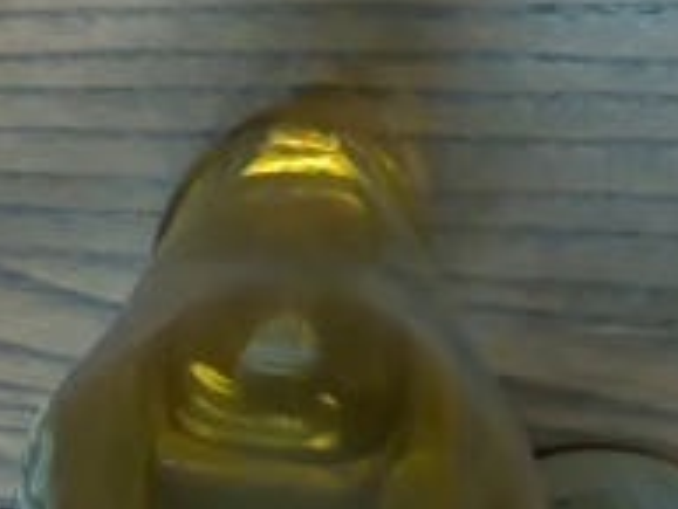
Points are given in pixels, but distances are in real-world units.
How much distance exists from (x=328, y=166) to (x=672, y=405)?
0.07 metres

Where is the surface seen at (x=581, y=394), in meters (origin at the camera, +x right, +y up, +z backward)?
(0.042, -0.024, -0.201)

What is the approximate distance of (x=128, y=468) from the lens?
8.0 cm

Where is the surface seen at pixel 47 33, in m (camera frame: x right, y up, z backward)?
(-0.051, 0.039, -0.194)

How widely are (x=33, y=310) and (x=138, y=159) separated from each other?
0.03 meters

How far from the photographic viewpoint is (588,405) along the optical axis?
0.661 feet

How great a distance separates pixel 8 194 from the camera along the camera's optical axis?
7.90 inches

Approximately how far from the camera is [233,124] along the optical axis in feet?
0.64

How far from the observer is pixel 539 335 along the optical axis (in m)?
0.20

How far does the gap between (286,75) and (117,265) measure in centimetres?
4.5

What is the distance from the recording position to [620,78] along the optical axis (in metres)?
0.19

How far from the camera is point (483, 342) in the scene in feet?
0.66

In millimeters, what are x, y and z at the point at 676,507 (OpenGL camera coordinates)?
(50, -37, -176)

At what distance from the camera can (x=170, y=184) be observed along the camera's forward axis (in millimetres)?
198

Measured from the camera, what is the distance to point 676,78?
18.9cm
